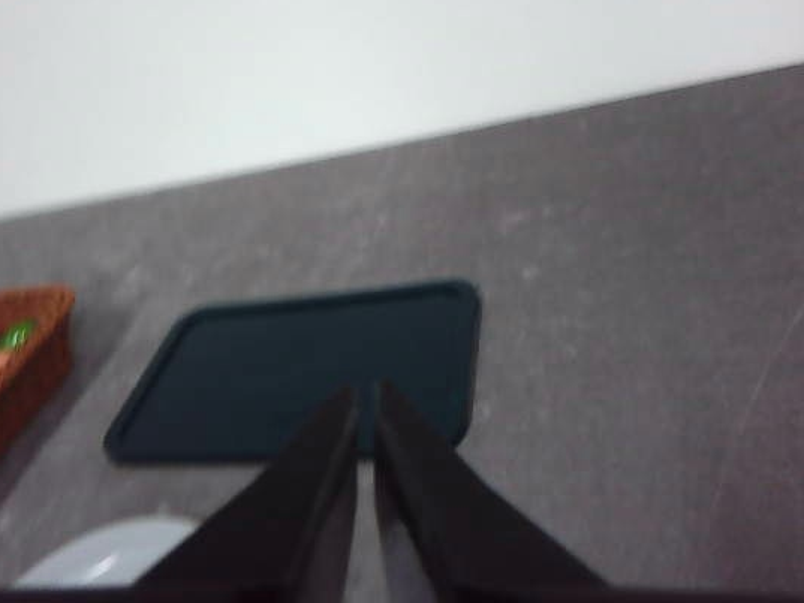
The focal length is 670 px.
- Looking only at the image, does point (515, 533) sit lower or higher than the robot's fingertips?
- lower
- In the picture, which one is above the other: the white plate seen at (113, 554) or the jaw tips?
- the jaw tips
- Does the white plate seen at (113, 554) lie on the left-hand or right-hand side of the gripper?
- left
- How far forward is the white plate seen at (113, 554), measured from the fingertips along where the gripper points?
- about 20.6 centimeters
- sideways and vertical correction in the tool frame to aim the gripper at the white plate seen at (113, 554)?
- left by 14.9 centimeters / down by 24.9 centimeters
